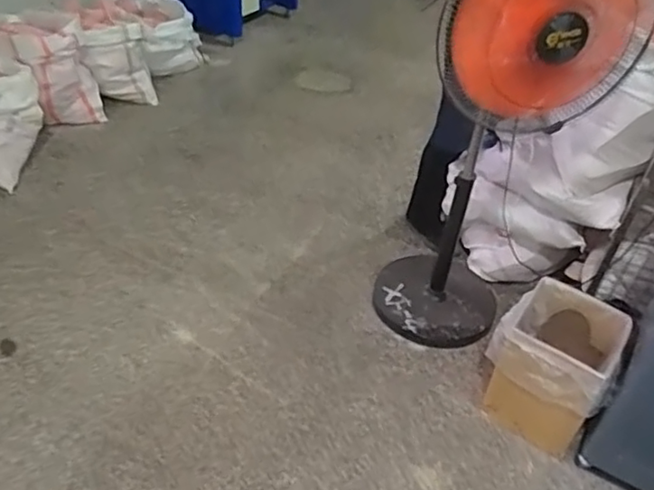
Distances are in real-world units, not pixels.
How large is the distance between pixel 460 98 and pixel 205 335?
1.08m

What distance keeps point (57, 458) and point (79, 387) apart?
23.7cm

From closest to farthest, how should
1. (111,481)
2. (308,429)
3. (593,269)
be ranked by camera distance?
(111,481) → (308,429) → (593,269)

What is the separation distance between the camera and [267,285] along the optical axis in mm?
2200

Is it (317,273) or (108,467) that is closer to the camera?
(108,467)

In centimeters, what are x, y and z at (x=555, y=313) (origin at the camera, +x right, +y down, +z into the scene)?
(67.0, 20.3, 179.6)

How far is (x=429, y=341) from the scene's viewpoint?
202.8 centimetres

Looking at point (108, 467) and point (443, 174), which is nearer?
point (108, 467)

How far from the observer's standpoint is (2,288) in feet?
6.85

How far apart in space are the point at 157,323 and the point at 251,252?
0.47 meters

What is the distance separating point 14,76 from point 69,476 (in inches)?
66.67

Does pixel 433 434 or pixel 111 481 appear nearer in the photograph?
pixel 111 481

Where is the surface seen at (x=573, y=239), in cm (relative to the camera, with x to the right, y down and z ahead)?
(78.9, -1.6, 197.3)

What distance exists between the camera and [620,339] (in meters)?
1.65

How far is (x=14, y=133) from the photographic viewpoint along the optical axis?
2468mm

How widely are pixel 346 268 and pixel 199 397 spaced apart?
0.76m

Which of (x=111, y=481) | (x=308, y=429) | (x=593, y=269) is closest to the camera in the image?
(x=111, y=481)

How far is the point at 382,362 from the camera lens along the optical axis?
196.2 cm

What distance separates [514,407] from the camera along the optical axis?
1741mm

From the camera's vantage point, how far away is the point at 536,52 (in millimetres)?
1369

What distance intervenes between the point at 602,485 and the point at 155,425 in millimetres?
1265

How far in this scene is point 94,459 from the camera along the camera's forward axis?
1.59 m

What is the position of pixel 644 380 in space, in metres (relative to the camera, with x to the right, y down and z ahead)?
(0.769, 0.330, 1.488)
